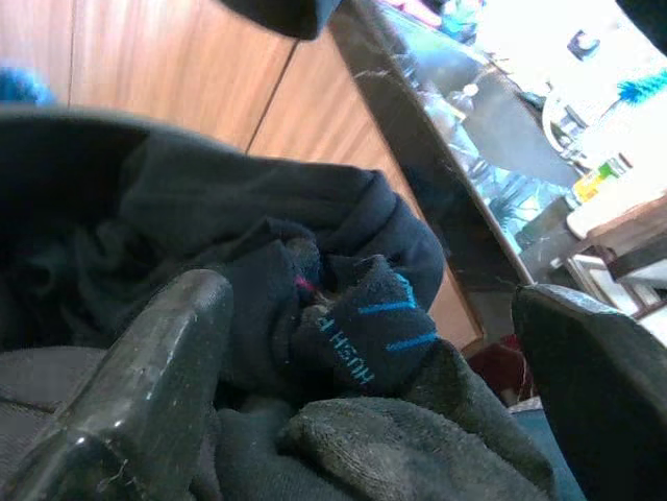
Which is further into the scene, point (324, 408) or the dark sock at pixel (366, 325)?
dark sock at pixel (366, 325)
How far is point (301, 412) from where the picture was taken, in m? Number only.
0.125
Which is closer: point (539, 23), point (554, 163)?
point (554, 163)
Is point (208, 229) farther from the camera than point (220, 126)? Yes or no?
no
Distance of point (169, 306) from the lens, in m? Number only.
0.075
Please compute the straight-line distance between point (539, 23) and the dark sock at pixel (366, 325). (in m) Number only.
1.137
